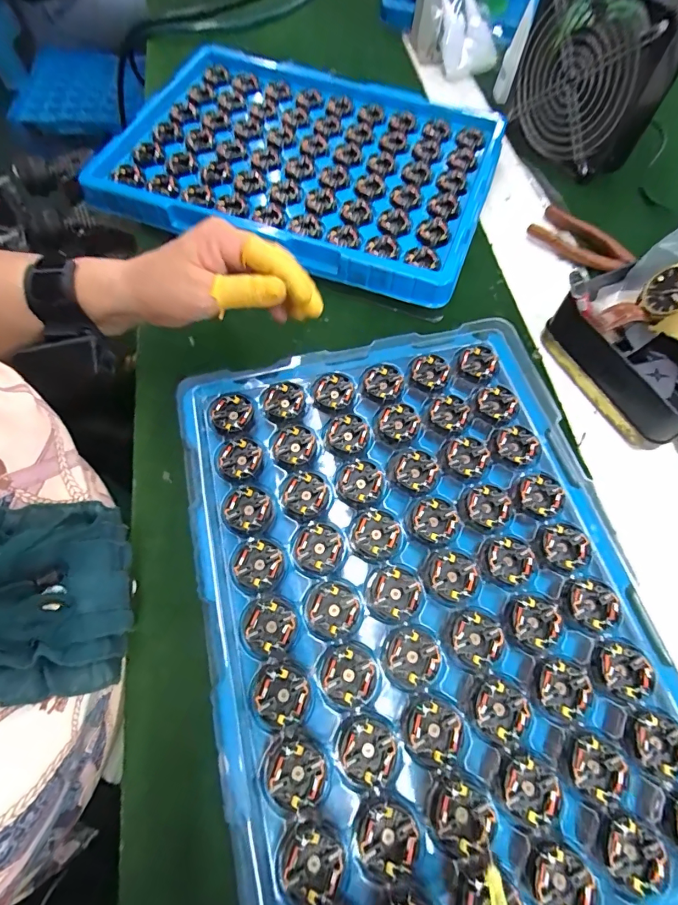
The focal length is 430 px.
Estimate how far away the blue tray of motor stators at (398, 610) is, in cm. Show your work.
Opposite edges: (474, 321), (471, 904)
Physical size ≈ 38.9 cm
Size in the image = √((474 − 471)² + (904 − 321)²) = 583 px
Depth = focal length × physical size / size in the image = 430 × 38.9 / 583 = 28.7 cm
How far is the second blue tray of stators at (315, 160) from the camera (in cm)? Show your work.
Opposite edges: (99, 152), (465, 260)
Physical size ≈ 39.7 cm
Size in the image = √((465 − 99)² + (260 − 152)²) = 382 px
Depth = focal length × physical size / size in the image = 430 × 39.7 / 382 = 44.7 cm
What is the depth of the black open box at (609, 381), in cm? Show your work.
Opposite edges: (545, 326), (677, 438)
Physical size ≈ 14.4 cm
Size in the image = √((677 − 545)² + (438 − 326)²) = 173 px
Depth = focal length × physical size / size in the image = 430 × 14.4 / 173 = 35.8 cm
